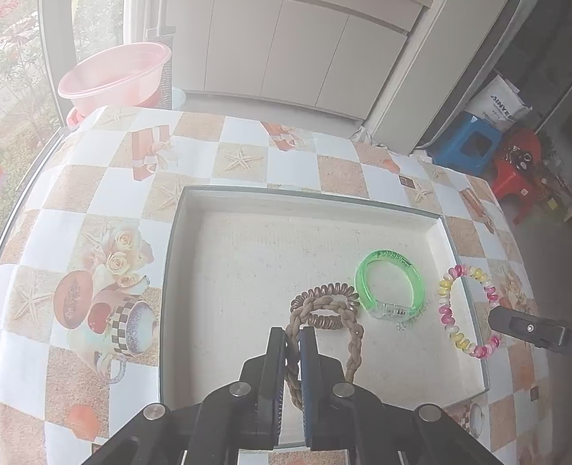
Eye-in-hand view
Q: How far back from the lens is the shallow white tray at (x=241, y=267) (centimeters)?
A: 24.1
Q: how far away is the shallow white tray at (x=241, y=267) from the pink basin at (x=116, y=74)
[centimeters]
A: 103.1
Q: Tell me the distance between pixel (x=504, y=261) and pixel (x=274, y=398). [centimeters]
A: 43.8
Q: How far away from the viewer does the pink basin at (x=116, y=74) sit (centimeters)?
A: 77.7
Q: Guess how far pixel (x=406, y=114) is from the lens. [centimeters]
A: 119.9
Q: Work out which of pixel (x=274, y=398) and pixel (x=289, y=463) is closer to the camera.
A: pixel (x=274, y=398)
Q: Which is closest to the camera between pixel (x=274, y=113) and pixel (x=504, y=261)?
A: pixel (x=504, y=261)
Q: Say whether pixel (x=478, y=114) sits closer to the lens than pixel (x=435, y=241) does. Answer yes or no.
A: no
